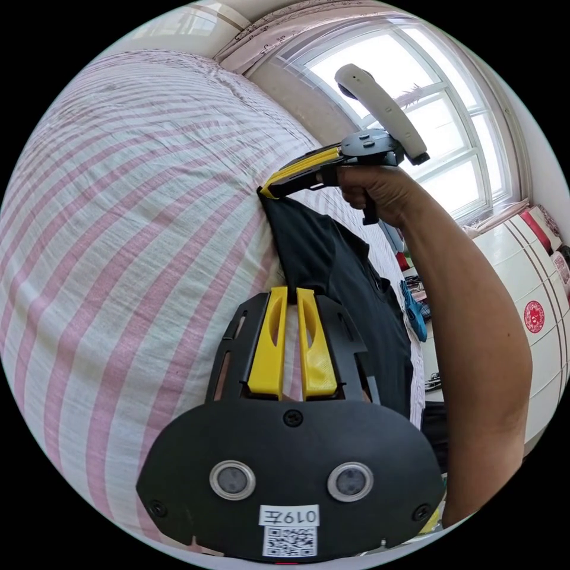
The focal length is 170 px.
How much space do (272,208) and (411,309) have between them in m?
1.18

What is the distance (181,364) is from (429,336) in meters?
2.80

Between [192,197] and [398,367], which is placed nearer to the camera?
[192,197]

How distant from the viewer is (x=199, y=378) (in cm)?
13.4

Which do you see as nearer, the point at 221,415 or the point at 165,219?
the point at 221,415

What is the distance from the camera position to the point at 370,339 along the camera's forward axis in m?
0.41

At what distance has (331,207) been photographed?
2.067ft

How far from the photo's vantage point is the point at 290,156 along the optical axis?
0.56m

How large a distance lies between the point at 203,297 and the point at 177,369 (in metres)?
0.08

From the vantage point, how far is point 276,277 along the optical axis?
25.9 centimetres

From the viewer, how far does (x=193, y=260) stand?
171 millimetres

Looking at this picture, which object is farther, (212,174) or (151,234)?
(212,174)

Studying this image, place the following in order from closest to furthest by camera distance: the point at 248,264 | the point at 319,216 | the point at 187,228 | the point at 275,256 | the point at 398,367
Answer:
the point at 187,228 → the point at 248,264 → the point at 275,256 → the point at 319,216 → the point at 398,367

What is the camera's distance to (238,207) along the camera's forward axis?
0.25m

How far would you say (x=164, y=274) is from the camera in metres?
0.14

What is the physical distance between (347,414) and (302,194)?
564mm

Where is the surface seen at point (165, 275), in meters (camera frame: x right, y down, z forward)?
(-0.123, -0.014, 0.144)

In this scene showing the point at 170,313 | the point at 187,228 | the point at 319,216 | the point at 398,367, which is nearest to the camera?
the point at 170,313

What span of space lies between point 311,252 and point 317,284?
0.261 ft

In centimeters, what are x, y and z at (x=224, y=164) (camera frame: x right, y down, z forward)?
(-12.6, -24.8, 26.4)

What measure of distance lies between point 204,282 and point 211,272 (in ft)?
0.05

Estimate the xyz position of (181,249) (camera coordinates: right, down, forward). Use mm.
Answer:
(-119, -45, 163)

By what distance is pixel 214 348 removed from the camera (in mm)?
157
